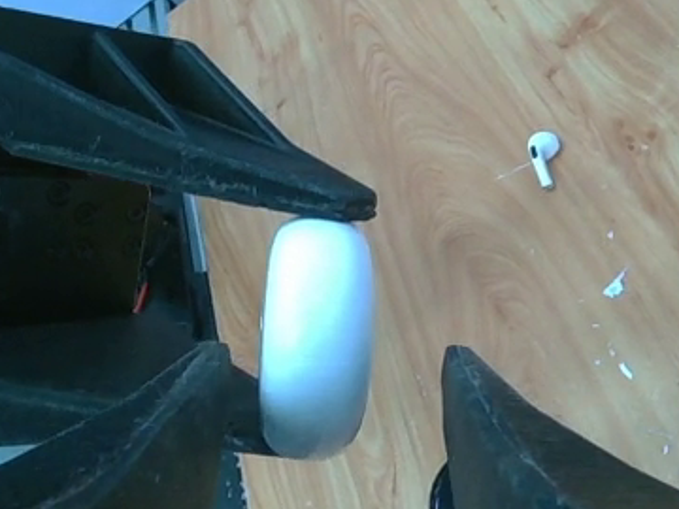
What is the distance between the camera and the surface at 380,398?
385 mm
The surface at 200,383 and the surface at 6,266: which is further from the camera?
the surface at 6,266
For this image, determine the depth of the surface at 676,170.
351 mm
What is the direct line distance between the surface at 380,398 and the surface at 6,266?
240 mm
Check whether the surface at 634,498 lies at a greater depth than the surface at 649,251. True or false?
false
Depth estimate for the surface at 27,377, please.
160 mm
